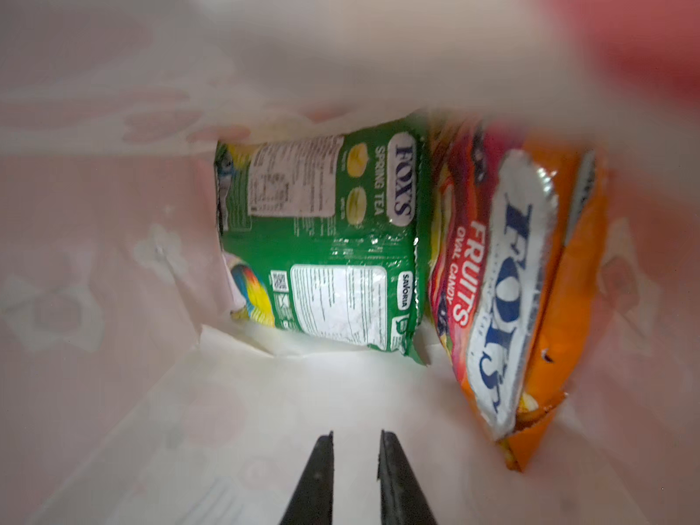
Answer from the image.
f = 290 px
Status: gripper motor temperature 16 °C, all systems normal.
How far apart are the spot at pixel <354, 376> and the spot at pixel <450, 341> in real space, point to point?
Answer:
69 mm
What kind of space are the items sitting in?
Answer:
They are inside a pale container or bag with a faint pinkish pattern on its sides.
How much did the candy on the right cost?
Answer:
Can't tell from the photo.
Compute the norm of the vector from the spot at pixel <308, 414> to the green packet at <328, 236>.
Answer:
106 mm
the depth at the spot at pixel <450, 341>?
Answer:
158 mm
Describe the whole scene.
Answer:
Two Fox's packets stand at the far end of a pale, enclosed space. The left one is green and marked Spring Tea, and the right one is orange and red and marked Fruits Oval Candy. Two dark gripper fingertips show at the bottom edge.
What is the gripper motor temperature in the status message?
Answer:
The gripper motor temperature is 16 °C.
